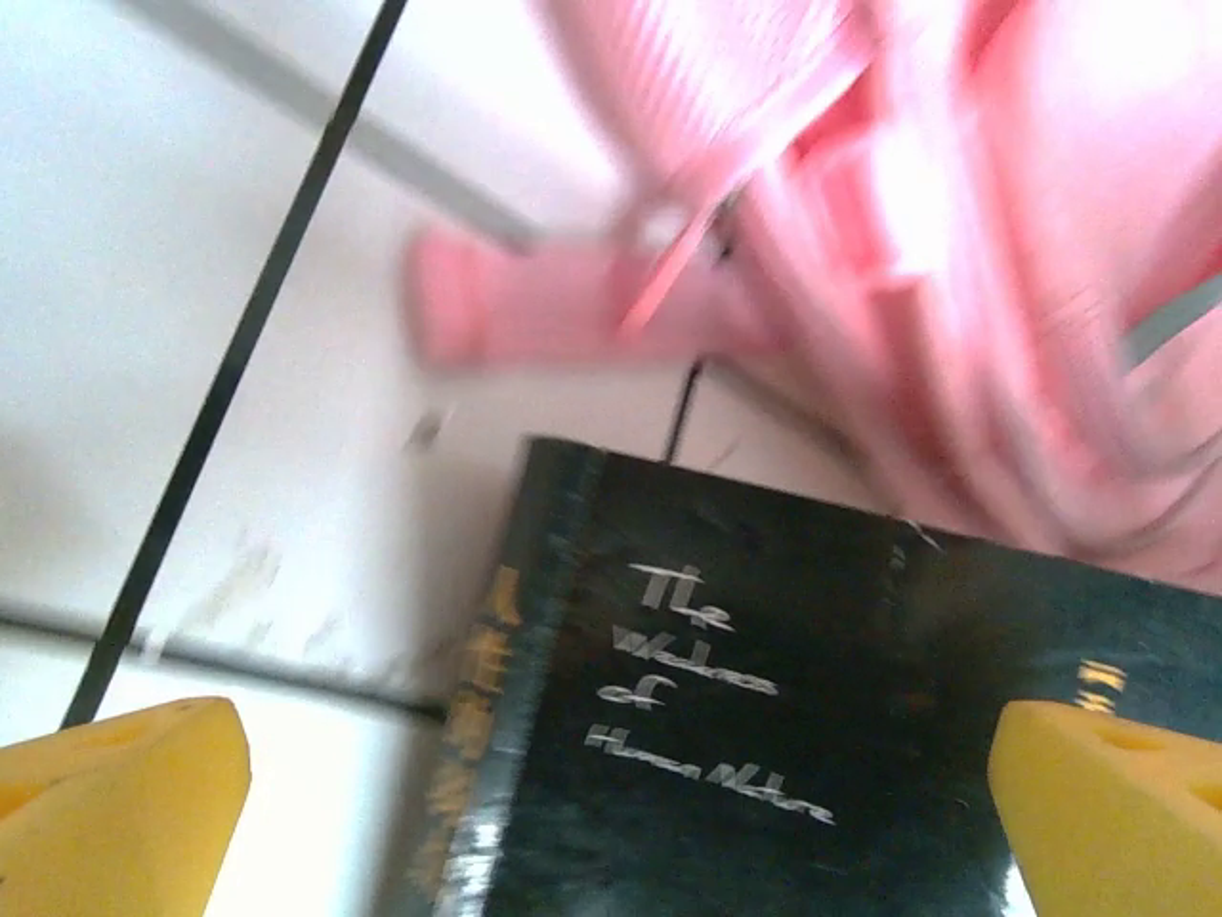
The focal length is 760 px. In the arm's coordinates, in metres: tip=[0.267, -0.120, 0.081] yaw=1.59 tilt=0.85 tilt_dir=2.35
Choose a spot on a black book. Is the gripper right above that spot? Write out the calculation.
Black book: pixel (732, 696)
Where the gripper would land: (395, 661)
Offset right in the picture ≈ 0.028 m
Offset up in the picture ≈ 0.000 m
Picture right, in the arm's axes = (cos(yaw), sin(yaw)) = (cos(1.59), sin(1.59)) = (-0.019, 1.000)
Picture up, in the arm's axes = (-sin(yaw), cos(yaw)) = (-1.000, -0.019)
Move = offset right × picture right + offset up × picture up = 0.028 × (-0.019, 1.000) + 0.000 × (-1.000, -0.019) = (-0.001, 0.028) m
Goal = tip + move = (0.267, -0.120) + (-0.001, 0.028) = (0.266, -0.092) m
Length of the move = √((-0.001)² + 0.028²) = 0.028 m
Lined up (within 0.02 m)? 0.028 ≥ 0.02, so no
